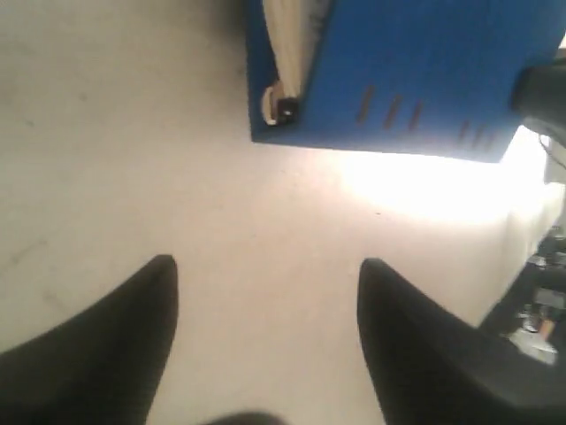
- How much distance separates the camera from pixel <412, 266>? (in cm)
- around 39.5 cm
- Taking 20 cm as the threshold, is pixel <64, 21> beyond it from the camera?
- nope
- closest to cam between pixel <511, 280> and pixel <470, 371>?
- pixel <470, 371>
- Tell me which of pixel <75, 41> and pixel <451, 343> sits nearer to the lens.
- pixel <451, 343>
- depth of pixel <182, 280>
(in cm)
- around 17.8 cm
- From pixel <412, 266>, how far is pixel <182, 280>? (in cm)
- around 27.1 cm
